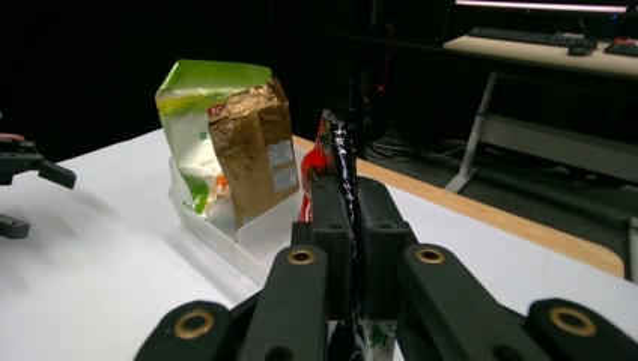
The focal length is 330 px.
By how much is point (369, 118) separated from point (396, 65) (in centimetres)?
35.9

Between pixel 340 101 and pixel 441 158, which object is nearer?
pixel 340 101

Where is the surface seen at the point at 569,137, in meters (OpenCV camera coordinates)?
(1.126, -0.192, 1.455)

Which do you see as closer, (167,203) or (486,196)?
(167,203)

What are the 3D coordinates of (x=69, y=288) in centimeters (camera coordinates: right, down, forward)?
(-25.8, 11.2, 33.7)

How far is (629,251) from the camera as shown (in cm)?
132.7

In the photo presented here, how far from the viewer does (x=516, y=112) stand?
1737mm

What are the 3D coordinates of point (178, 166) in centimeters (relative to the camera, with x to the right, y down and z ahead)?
(-16.5, -1.7, 38.5)

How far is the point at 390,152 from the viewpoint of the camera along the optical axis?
2.047 metres

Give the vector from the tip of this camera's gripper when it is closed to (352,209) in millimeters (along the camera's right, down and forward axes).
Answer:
(1, 2, -15)

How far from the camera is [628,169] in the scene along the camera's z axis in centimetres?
137.8

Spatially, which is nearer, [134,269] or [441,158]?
[134,269]

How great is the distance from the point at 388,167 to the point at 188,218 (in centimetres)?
160.9

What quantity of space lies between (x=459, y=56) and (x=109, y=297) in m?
1.099

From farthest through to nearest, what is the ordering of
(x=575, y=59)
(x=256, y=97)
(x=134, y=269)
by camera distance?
(x=575, y=59) → (x=134, y=269) → (x=256, y=97)

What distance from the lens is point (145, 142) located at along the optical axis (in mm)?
617

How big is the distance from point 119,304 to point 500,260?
16.52 inches

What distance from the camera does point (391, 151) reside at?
6.761ft

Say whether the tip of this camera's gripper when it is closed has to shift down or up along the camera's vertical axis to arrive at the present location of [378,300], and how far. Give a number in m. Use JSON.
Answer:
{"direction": "down", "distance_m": 0.023}

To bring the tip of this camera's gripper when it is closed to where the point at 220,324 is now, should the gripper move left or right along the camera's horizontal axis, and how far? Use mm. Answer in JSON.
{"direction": "left", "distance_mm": 25}

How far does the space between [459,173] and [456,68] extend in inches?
25.11

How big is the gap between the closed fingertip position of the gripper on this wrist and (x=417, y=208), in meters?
0.382

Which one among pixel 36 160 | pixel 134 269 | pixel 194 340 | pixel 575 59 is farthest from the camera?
pixel 575 59

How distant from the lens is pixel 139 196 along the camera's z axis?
475 millimetres

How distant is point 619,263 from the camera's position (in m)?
0.410

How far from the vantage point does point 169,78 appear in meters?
0.353

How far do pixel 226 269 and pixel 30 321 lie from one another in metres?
0.180
